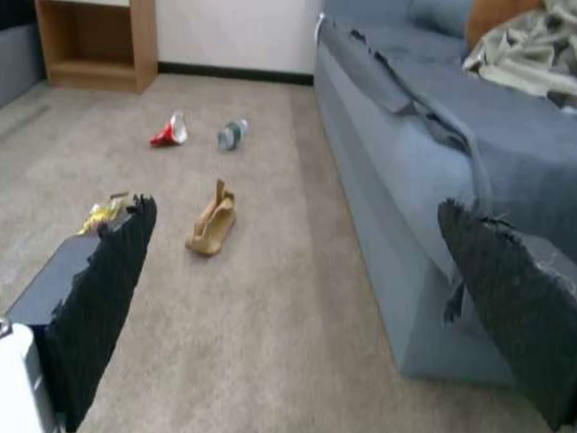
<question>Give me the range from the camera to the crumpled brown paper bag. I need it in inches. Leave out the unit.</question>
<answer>30.3</answer>
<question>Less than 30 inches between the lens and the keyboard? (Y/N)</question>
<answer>Not in the image.</answer>
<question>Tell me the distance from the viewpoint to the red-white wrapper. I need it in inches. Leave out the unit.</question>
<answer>44.3</answer>
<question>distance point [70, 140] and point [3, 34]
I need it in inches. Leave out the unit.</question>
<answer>20.5</answer>
